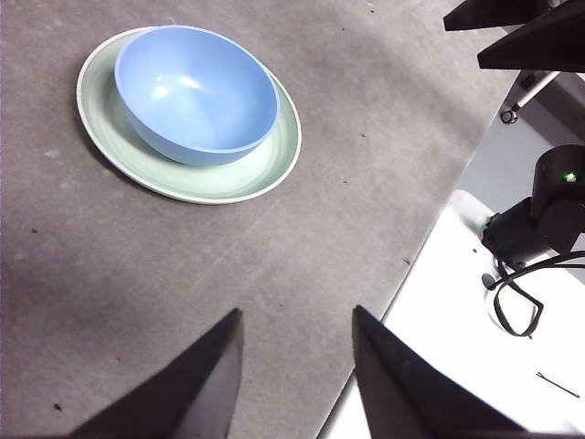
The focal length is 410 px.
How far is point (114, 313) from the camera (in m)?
0.296
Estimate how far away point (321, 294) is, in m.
0.372
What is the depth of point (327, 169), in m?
0.447
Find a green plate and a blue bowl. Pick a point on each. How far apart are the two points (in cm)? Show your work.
Green plate: pixel (249, 177), depth ≈ 39.5 cm
Blue bowl: pixel (199, 98), depth ≈ 40.9 cm
Offset across the image ≈ 9.4 cm
Depth offset = 40.9 - 39.5 = 1.4 cm
Distance = √(offset across the image² + depth offset²) = √(9.4² + 1.4²) = 9.5 cm
